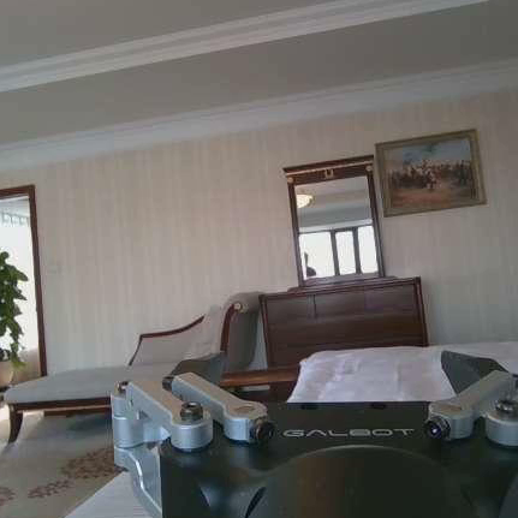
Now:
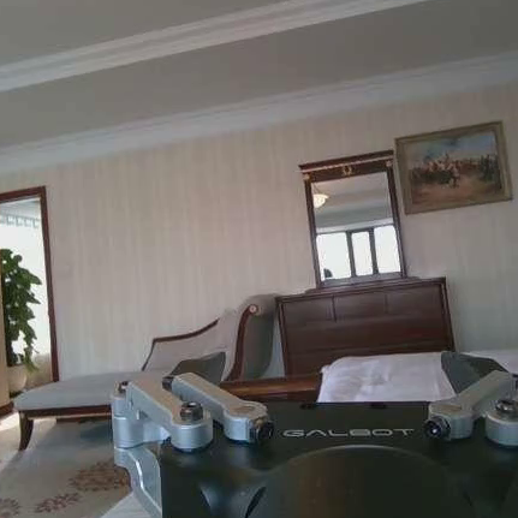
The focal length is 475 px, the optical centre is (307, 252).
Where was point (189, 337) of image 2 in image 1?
[175, 333]
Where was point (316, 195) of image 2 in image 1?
[300, 196]
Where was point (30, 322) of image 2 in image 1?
[17, 318]
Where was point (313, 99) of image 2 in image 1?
[297, 104]
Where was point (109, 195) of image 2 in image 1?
[98, 194]
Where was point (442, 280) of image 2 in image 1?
[417, 280]
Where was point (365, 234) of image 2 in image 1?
[349, 234]
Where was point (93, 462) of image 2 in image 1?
[82, 452]
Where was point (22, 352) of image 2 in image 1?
[8, 348]
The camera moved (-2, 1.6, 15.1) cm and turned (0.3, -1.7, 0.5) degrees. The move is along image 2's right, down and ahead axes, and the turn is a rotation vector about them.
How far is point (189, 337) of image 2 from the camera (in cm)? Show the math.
In image 1: (175, 333)
Lens distortion: small
With the camera's turn undone = (175, 333) rotated by (-0.3, 1.7, -0.5) degrees = (191, 336)
Disparity in x = 191 - 189 = 2 px, too small to triangulate
Estimated depth: about 372.2 cm
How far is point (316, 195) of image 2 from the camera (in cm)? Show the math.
In image 1: (300, 196)
Lens distortion: small
With the camera's turn undone = (300, 196) rotated by (-0.3, 1.7, -0.5) degrees = (314, 199)
Disparity in y = 199 - 195 = 4 px, too small to triangulate
Estimated depth: about 366.2 cm
